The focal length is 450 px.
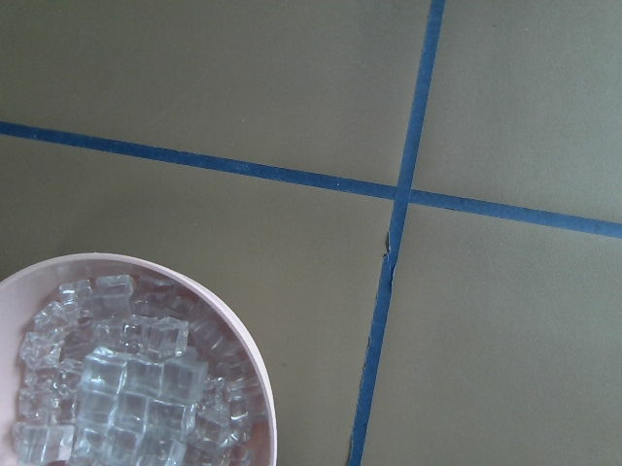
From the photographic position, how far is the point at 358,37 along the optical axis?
0.333m

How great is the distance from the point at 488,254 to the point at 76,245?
312mm

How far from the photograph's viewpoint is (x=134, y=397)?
0.284 meters

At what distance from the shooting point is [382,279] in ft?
1.082

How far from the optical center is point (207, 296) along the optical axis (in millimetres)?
246

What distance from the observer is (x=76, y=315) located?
295mm

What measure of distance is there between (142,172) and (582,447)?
38.0 cm

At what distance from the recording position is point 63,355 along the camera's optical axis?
301mm

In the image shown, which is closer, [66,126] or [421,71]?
[421,71]

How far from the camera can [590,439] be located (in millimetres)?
317

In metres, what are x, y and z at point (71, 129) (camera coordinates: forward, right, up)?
(0.351, -0.188, 0.080)

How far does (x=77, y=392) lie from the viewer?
0.963 feet

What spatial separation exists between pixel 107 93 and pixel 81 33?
5.3 cm

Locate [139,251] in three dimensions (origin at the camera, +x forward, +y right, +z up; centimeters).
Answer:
(34.7, -13.3, -1.6)

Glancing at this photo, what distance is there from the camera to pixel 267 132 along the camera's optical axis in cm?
33.8

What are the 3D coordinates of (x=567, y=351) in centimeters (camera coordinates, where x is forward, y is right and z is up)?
(31.9, 18.1, -8.6)

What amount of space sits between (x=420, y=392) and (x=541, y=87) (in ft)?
0.777

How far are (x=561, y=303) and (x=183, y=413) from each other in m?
0.269

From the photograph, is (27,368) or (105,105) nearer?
(27,368)

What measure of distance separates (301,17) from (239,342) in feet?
0.787
